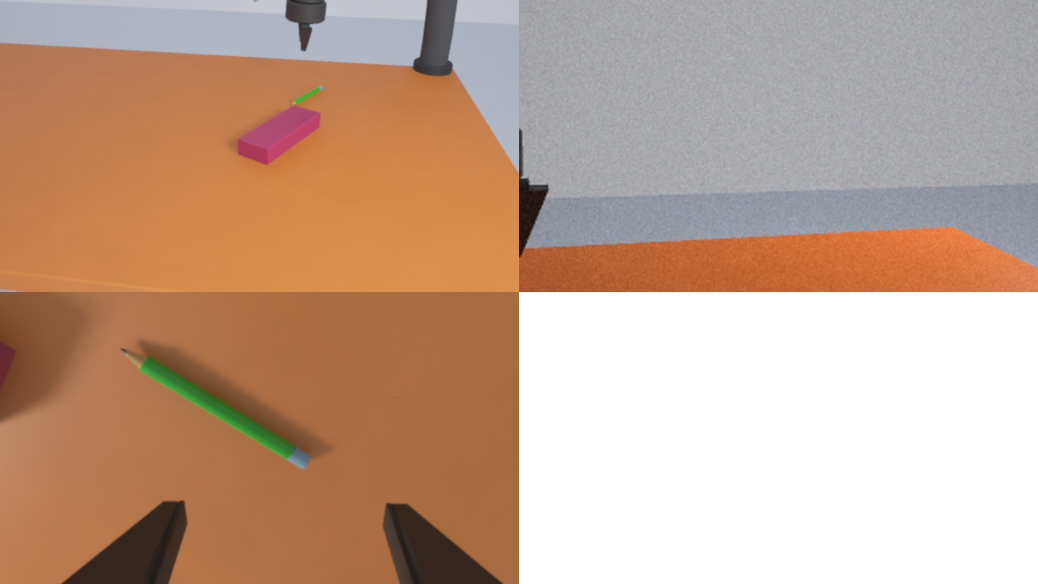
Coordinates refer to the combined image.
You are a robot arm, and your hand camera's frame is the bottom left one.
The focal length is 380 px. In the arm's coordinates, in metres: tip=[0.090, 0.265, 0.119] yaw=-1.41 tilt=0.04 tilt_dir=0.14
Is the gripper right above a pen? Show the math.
Pen: at (218, 408)
Where the gripper would land: (285, 386)
Error right in the image ≈ -0.036 m
Error up in the image ≈ -0.009 m
Image right, in the arm's axes = (cos(yaw), sin(yaw)) = (cos(-1.41), sin(-1.41)) = (0.160, -0.987)
Image up, in the arm's axes = (-sin(yaw), cos(yaw)) = (0.987, 0.160)
Move = error right · image right + error up · image up = -0.036 · (0.160, -0.987) + (-0.009) · (0.987, 0.160) = (-0.015, 0.034) m
Goal = tip + move = (0.090, 0.265) + (-0.015, 0.034) = (0.075, 0.299) m
Distance to move = √((-0.015)² + 0.034²) = 0.037 m
Lined up (within 0.02 m)? 0.037 ≥ 0.02, so no
